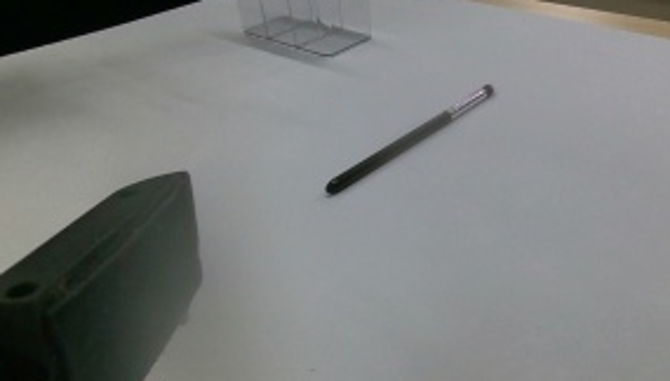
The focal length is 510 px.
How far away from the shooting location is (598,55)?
379 mm

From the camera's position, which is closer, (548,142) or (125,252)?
(125,252)

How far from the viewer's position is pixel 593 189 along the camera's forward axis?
0.253 m

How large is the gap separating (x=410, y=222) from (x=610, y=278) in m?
0.095

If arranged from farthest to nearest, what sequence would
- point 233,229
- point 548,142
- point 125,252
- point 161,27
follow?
point 161,27 > point 548,142 > point 233,229 > point 125,252

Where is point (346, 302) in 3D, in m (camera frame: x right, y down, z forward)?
(0.006, 0.047, 0.222)

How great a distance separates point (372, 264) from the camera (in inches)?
9.30

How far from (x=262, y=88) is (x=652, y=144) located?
0.917ft

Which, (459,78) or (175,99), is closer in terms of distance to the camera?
(459,78)

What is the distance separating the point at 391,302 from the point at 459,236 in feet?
0.164

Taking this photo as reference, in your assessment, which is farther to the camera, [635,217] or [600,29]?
[600,29]

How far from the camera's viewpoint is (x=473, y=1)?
0.519 m

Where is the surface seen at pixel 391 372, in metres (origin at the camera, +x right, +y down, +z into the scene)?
(0.021, 0.067, 0.191)

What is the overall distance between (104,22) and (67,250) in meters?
0.883

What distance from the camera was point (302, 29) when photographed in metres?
0.442

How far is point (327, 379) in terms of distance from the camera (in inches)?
7.64

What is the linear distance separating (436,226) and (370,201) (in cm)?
4.1

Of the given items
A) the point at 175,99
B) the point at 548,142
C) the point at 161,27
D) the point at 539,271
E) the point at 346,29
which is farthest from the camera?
the point at 161,27

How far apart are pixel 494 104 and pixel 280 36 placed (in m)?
0.222

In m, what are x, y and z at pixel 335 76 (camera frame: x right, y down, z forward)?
(0.001, -0.091, 0.406)

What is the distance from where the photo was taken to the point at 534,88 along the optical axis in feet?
1.148

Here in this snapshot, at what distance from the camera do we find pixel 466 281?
0.720 feet

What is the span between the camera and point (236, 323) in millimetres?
223
